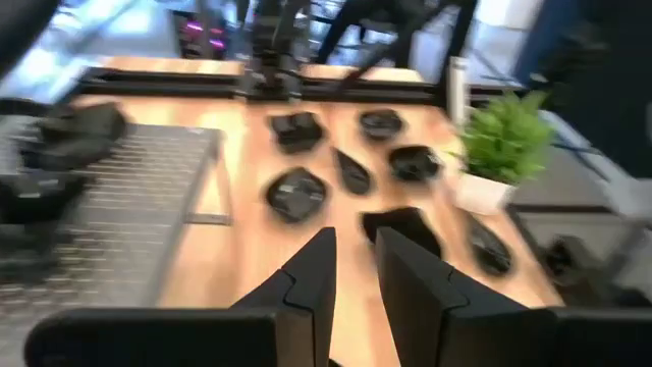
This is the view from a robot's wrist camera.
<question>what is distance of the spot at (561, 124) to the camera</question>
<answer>224.4 cm</answer>
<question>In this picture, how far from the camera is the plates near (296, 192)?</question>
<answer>44.4 cm</answer>
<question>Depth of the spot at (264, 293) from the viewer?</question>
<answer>6.4 cm</answer>
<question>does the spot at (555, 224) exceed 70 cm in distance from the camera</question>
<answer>yes</answer>
